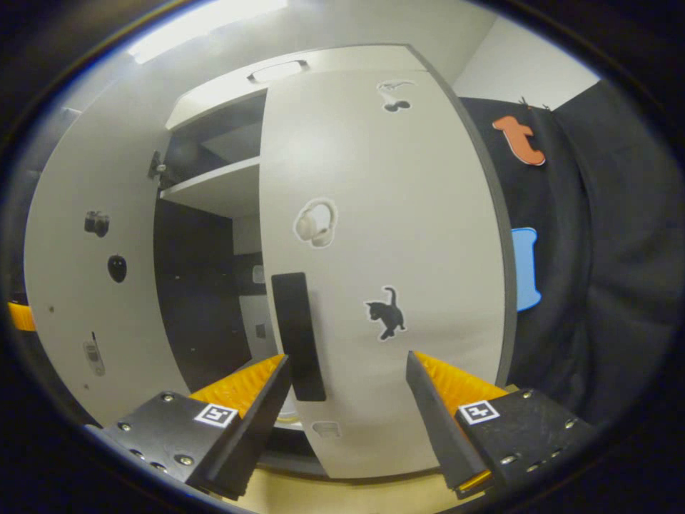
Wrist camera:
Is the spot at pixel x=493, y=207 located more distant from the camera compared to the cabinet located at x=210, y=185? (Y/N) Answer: N
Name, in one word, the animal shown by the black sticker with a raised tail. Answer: Cat
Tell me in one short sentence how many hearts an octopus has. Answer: An octopus has three hearts.
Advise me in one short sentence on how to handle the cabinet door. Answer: Grip the dark handle firmly and move the door slowly and smoothly.
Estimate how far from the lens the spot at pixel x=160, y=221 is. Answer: About 0.304 m
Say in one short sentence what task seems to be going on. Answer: The gripper seems to be opening or closing a cabinet door.
